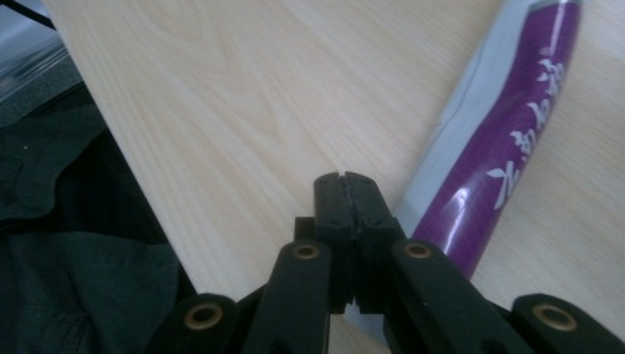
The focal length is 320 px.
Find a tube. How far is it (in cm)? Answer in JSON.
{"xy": [509, 148], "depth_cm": 11.4}
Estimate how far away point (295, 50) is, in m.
0.161
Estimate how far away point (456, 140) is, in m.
0.109
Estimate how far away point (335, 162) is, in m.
0.139
